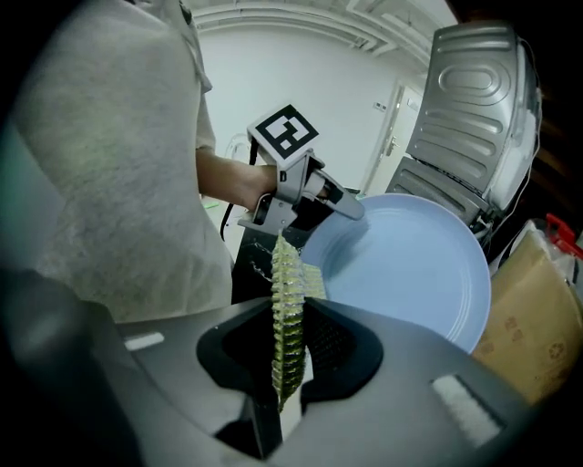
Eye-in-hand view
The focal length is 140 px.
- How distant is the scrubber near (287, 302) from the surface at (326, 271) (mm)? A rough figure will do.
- 134 millimeters
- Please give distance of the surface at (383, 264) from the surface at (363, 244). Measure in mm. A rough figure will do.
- 43 millimeters
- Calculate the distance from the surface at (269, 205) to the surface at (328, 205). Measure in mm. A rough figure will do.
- 77 millimeters
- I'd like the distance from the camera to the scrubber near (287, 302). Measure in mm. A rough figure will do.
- 87 millimeters
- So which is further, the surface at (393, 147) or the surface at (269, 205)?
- the surface at (393, 147)
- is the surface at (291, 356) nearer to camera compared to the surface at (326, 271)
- yes
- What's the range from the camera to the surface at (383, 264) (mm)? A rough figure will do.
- 180 millimeters
